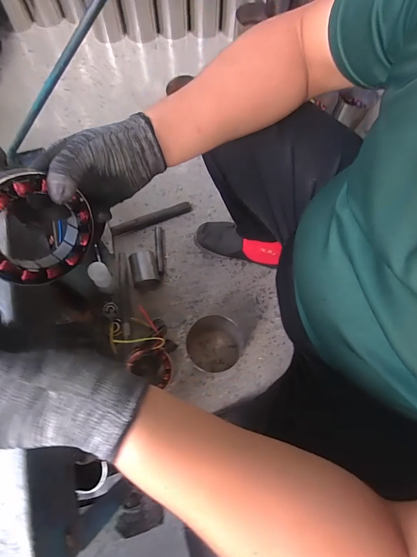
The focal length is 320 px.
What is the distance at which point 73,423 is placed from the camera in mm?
203

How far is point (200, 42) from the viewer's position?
122.5cm

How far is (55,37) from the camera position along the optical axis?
130.5 centimetres

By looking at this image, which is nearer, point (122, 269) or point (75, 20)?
point (122, 269)

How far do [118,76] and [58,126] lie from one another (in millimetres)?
302

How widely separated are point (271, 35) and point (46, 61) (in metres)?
1.238

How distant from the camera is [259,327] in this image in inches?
33.48

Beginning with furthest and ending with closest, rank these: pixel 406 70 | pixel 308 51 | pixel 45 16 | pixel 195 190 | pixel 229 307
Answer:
1. pixel 45 16
2. pixel 195 190
3. pixel 229 307
4. pixel 308 51
5. pixel 406 70

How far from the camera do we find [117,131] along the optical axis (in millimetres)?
336

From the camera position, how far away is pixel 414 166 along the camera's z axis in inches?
10.04

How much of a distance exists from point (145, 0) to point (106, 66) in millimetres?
251

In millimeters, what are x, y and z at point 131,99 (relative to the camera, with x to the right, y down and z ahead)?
(-270, -623, 1125)

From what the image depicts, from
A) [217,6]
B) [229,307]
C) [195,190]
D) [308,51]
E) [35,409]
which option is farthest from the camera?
[217,6]

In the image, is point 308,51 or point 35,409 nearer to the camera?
point 35,409

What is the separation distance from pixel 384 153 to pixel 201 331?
0.638 metres

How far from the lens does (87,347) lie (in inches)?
29.97

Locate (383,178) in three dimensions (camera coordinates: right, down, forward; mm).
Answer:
(154, -87, 283)

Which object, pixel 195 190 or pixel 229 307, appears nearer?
pixel 229 307

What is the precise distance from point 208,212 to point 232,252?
17.5 cm

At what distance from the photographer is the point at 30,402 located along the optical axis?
193 mm

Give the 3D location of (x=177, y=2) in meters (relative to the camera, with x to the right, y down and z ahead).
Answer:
(-0.111, -0.992, 1.161)

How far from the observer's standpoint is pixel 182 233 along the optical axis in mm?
944

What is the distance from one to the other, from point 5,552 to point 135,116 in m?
0.468
